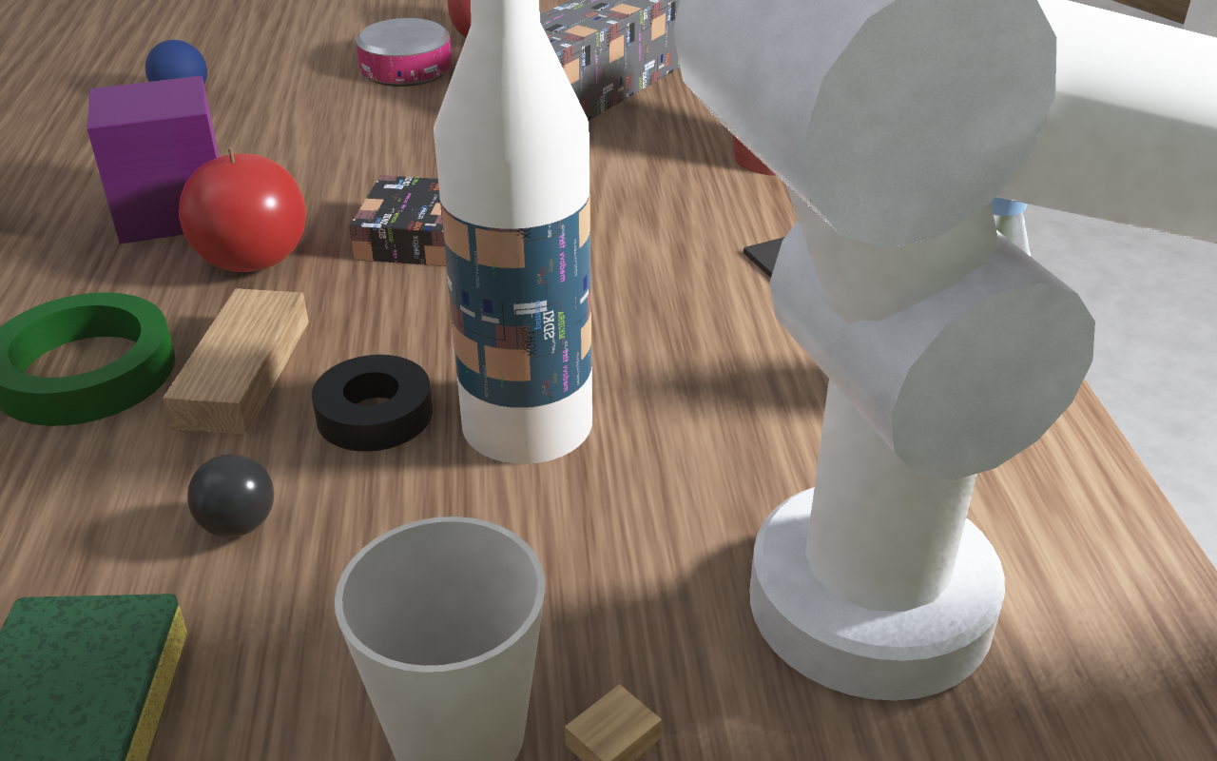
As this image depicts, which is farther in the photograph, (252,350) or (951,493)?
(252,350)

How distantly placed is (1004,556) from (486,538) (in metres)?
0.277

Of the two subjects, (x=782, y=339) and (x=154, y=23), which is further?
(x=154, y=23)

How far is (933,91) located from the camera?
35.8cm

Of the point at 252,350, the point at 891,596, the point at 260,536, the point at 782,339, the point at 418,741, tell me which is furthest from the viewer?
the point at 782,339

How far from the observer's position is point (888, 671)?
524 mm

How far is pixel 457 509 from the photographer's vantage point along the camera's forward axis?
0.641 meters

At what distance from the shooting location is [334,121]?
1.028m

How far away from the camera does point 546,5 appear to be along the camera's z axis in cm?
125.3

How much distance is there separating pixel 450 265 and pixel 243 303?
20.5cm

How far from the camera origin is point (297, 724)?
53.1 cm

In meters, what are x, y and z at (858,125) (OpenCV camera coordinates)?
(0.074, -0.075, 0.355)

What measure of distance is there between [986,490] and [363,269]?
44.0cm

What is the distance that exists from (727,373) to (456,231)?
218 millimetres

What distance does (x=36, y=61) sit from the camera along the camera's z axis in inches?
44.66

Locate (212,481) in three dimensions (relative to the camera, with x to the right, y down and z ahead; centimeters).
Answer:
(-19.8, 5.1, 59.9)

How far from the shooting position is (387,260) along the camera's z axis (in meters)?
0.841
